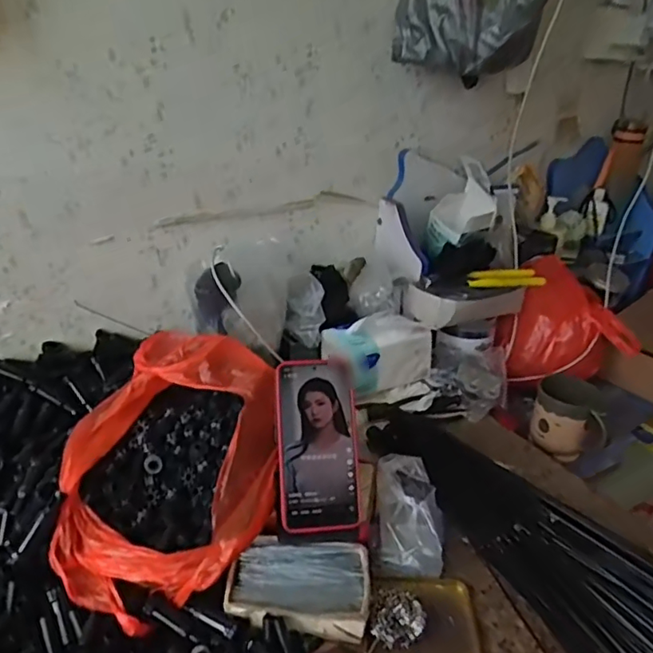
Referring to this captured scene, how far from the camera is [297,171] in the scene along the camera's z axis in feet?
2.863

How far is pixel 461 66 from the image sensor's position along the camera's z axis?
2.771ft

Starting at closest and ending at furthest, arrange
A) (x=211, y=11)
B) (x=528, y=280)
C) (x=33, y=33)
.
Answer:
(x=33, y=33) → (x=211, y=11) → (x=528, y=280)

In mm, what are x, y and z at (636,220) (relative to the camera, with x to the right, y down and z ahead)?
(751, -256, 1355)

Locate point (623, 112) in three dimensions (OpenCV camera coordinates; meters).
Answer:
(0.683, -0.491, 1.286)

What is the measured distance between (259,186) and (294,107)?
125 mm

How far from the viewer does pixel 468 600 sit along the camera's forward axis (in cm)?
54.7

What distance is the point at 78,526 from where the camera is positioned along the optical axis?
50.8 centimetres

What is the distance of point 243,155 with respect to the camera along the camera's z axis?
811 millimetres

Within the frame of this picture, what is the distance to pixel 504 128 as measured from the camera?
3.561ft

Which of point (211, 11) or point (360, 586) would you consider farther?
point (211, 11)

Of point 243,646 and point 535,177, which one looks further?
point 535,177

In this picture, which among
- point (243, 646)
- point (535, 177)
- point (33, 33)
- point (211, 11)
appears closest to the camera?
point (243, 646)

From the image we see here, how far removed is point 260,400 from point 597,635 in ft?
1.230

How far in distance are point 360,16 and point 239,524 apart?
0.704 metres

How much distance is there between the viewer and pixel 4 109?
637 mm

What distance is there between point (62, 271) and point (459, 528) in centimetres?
60.0

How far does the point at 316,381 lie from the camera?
0.569m

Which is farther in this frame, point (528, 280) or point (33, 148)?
point (528, 280)

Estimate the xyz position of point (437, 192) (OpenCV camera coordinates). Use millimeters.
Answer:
(202, -244, 1022)

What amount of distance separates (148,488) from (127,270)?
345 millimetres

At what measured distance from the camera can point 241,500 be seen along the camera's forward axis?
20.99 inches

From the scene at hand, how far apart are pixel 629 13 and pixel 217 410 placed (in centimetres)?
107.8
